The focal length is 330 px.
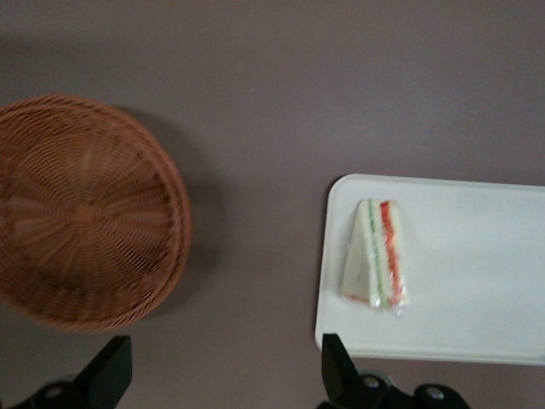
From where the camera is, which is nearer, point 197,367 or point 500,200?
point 500,200

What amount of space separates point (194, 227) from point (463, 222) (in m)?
0.374

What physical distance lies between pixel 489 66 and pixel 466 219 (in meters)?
0.201

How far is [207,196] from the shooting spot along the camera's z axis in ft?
1.471

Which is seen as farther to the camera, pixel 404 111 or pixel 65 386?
pixel 404 111

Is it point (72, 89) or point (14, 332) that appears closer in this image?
point (72, 89)

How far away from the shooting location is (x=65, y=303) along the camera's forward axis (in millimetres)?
439

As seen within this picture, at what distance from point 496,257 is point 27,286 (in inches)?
25.37

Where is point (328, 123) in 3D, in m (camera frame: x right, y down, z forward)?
(0.070, -0.112, 0.434)

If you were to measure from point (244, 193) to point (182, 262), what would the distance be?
0.121 meters

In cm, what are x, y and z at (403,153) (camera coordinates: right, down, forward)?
(17.2, -7.4, 44.2)

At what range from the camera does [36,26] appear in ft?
1.341

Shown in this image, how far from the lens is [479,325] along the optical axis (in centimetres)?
48.5

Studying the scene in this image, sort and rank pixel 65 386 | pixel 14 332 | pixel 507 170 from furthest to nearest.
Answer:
pixel 14 332, pixel 507 170, pixel 65 386

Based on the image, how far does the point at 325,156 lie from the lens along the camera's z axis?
0.441m

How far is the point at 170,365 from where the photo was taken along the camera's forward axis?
1.611 ft

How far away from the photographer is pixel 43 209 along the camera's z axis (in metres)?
0.434

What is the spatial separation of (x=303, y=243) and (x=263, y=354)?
0.589ft

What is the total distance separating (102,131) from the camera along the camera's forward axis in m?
0.404

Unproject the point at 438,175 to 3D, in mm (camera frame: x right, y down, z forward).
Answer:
(222, -45, 447)

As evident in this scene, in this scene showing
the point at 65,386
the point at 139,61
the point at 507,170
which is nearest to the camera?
the point at 65,386

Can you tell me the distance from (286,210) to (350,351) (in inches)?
9.15

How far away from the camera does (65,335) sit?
479 mm
